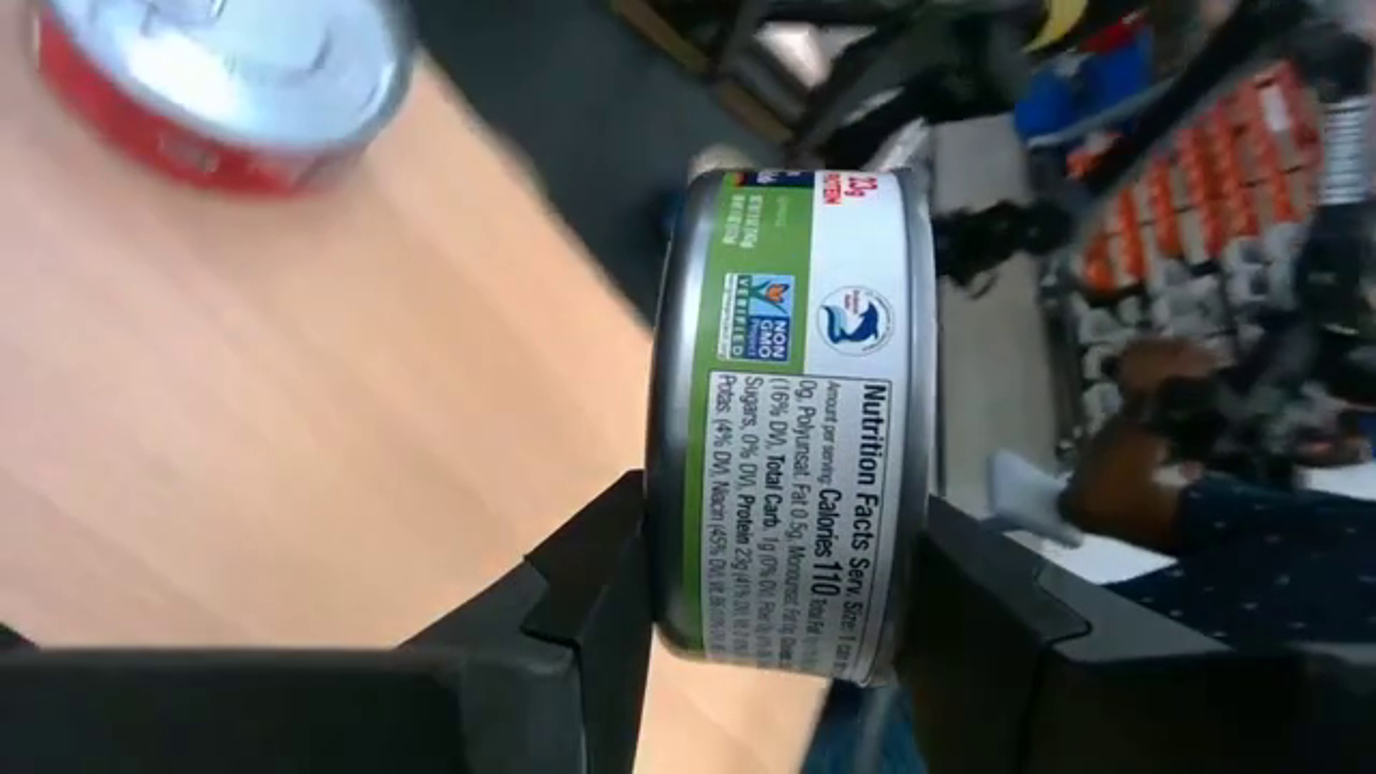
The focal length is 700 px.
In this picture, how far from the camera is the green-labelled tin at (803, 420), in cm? 8.1 centimeters
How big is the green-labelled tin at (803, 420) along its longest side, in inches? 2.7 inches
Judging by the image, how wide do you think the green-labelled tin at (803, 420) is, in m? 0.033 meters
